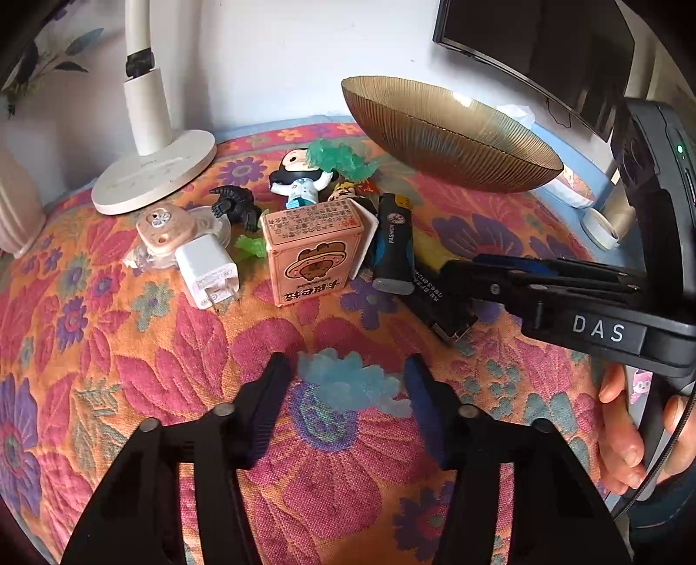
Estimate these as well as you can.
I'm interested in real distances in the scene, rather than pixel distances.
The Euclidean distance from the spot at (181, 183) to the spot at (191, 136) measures 4 in.
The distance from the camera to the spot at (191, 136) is 9 in.
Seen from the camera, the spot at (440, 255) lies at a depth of 6 in.
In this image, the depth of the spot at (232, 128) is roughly 13 in.
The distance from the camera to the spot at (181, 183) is 8 in.
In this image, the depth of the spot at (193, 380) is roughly 4 in.
